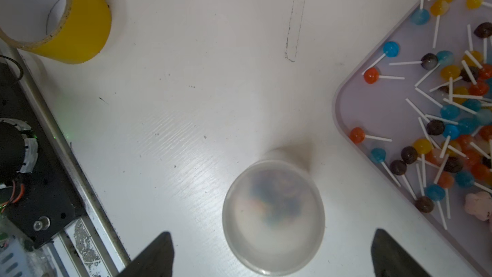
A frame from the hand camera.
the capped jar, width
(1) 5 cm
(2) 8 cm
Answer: 1
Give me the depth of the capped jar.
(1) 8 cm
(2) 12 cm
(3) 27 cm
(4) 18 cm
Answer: 2
